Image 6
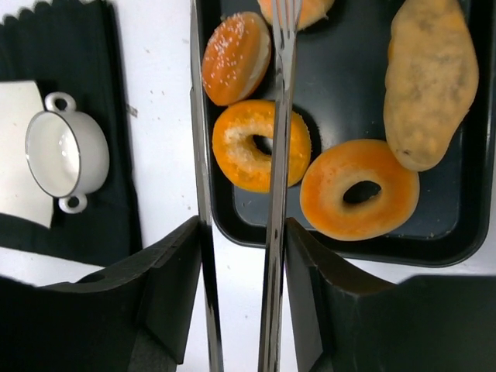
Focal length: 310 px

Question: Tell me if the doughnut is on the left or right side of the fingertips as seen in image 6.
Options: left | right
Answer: right

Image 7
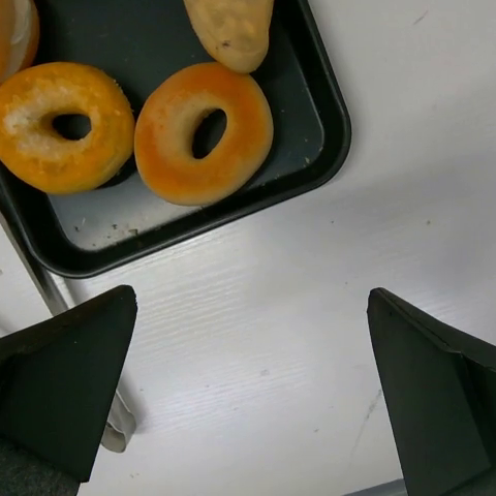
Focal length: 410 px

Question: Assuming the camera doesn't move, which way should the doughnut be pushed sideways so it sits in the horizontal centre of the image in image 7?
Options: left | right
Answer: right

